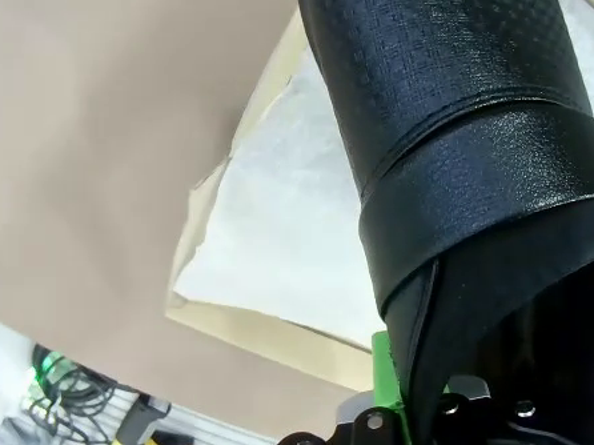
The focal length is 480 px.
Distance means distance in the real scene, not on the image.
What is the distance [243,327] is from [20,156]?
28.2cm

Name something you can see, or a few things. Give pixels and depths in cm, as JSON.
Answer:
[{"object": "shoe", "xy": [469, 104], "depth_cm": 9.1}, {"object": "box", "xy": [205, 201], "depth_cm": 33.2}]

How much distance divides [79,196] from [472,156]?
43.3 cm

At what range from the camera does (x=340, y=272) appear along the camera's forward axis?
14.52 inches

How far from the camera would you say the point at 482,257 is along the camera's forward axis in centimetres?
8.3

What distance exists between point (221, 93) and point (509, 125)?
0.335 m

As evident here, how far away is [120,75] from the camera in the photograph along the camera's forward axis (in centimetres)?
38.7

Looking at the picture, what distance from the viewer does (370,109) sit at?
0.104 metres

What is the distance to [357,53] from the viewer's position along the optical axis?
0.105 meters

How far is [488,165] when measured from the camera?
8.5 cm

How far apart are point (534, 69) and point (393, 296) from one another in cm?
5.8

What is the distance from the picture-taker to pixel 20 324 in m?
0.525

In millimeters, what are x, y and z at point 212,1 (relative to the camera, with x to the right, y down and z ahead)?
(-69, -177, 357)

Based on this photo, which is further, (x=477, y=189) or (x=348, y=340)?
(x=348, y=340)

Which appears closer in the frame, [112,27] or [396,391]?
[396,391]

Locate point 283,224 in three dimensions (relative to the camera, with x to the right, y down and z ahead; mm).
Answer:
(-10, 1, 336)

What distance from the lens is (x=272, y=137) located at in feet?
0.920

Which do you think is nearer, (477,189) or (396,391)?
(477,189)
